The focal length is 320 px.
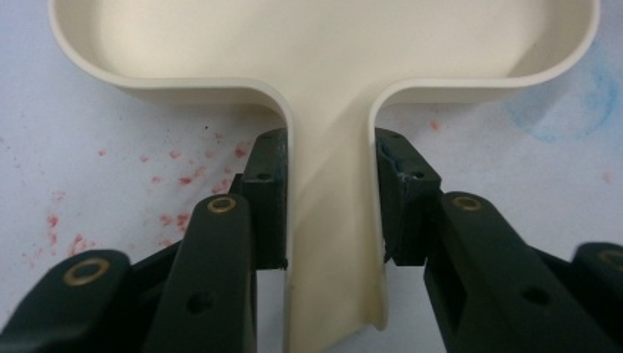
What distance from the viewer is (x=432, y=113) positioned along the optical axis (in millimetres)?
127

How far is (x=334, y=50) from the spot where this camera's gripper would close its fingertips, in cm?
3.9

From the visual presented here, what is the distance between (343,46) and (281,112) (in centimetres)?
3.6

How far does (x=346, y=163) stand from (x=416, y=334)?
0.074 m

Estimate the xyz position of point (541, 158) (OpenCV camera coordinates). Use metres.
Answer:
(0.091, -0.007, 0.125)

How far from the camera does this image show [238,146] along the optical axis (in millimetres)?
127

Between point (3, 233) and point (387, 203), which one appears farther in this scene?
point (3, 233)

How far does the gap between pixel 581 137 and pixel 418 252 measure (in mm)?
98

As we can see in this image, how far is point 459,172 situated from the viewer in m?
0.126

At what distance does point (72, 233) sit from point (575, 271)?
0.521 feet

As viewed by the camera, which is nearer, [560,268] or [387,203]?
[560,268]

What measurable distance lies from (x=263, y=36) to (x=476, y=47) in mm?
75

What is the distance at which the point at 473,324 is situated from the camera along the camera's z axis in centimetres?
5.7

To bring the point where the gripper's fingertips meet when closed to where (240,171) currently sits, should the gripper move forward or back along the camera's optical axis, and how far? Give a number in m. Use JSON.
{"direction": "forward", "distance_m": 0.018}

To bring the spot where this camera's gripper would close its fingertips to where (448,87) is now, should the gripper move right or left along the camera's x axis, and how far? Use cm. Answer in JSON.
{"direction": "right", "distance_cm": 3.5}

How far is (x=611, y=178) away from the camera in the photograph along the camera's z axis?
0.125m

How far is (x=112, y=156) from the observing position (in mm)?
126

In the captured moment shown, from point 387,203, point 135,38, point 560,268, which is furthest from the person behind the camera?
point 135,38

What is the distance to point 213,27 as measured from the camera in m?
0.112

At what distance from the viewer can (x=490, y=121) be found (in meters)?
0.126

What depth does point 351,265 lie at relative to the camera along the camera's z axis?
10.0 centimetres

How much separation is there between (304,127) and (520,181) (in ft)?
0.292

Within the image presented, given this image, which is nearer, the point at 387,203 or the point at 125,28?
the point at 387,203

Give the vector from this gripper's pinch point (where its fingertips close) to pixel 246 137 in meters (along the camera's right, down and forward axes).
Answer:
(-0.030, -0.011, 0.018)

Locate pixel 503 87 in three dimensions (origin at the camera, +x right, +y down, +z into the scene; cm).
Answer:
(5.6, -2.6, 9.3)

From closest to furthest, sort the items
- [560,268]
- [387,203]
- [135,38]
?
1. [560,268]
2. [387,203]
3. [135,38]

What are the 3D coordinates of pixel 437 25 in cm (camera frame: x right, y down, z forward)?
(4.4, -5.3, 11.1)
